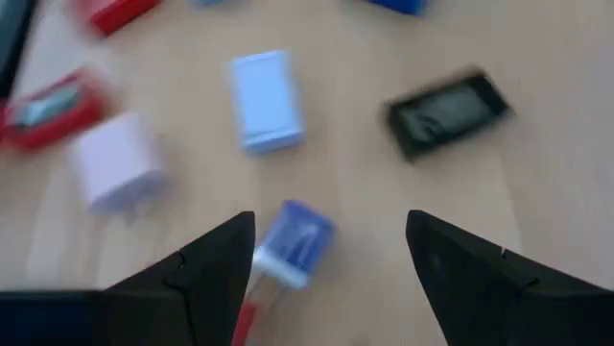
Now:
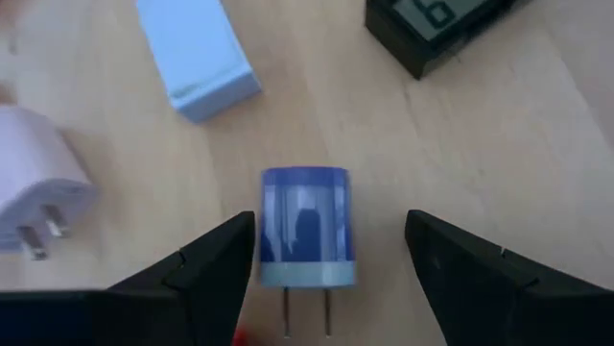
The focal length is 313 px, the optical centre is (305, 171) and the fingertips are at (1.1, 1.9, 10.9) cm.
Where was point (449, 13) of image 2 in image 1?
[437, 127]
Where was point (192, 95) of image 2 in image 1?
[259, 138]
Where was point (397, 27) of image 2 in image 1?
[402, 126]
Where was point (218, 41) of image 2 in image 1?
[284, 107]
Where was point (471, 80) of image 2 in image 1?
[444, 171]
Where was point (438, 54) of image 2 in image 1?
[425, 151]
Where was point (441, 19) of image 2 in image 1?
[432, 129]
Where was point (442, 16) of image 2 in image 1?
[433, 127]
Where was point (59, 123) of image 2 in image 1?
[156, 130]
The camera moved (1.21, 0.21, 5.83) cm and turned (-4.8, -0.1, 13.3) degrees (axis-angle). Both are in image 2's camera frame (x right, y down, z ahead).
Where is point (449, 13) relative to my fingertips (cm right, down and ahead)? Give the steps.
In image 1: (437, 127)
Lens distortion: small
Without the rotation = (437, 127) rotated by (4.8, 0.1, -13.3) degrees = (423, 70)
Parallax in y = 70 - 13 = 57 px
Pixels from centre = 70 - 171 = -101 px
Depth = (focal length · move down - pixels from centre · move ahead) / parallax = (313 · 0.21 - (-101) · 5.83) / 57 = (65.73 - (-588.83)) / 57 = 654.56 / 57 = 11.5 cm
Right of the camera = (x - centre x) · depth / focal length = (449 - 305) · 11.5 / 313 = 5.3 cm
Down from the camera = (y - centre y) · depth / focal length = (13 - 171) · 11.5 / 313 = -5.8 cm
Offset = (right, down, depth) - fingertips = (5.3, -5.8, 11.5) - (1.1, 1.9, 10.9) = (4.2, -7.7, 0.6) cm
Would the fingertips close on that exact spot? no
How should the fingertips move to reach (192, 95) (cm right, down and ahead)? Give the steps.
In image 1: (259, 138)
Lens distortion: small
Without the rotation = (259, 138) rotated by (4.8, 0.1, -13.3) degrees = (250, 123)
Parallax in x = 250 - 192 = 58 px
Pixels from centre = 250 - 305 = -55 px
Depth = (focal length · move right - pixels from centre · move ahead) / parallax = (313 · 1.21 - (-55) · 5.83) / 58 = (378.73 - (-320.65)) / 58 = 699.38 / 58 = 12.1 cm
Right of the camera = (x - centre x) · depth / focal length = (192 - 305) · 12.1 / 313 = -4.4 cm
Down from the camera = (y - centre y) · depth / focal length = (95 - 171) · 12.1 / 313 = -2.9 cm
Offset = (right, down, depth) - fingertips = (-4.4, -2.9, 12.1) - (1.1, 1.9, 10.9) = (-5.5, -4.8, 1.2) cm
Would the fingertips close on that exact spot? no
